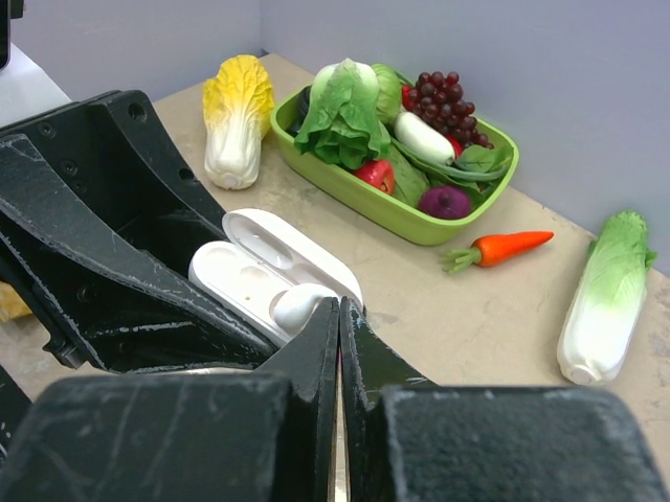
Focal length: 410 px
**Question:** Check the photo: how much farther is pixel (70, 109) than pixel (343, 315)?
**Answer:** ~3.6 cm

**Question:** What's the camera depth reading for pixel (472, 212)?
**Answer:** ~54.8 cm

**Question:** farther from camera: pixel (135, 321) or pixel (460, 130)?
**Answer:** pixel (460, 130)

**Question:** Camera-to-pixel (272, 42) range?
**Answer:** ~87.7 cm

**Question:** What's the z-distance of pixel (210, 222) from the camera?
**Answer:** ~17.7 cm

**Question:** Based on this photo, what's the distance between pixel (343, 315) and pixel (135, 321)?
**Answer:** ~9.6 cm

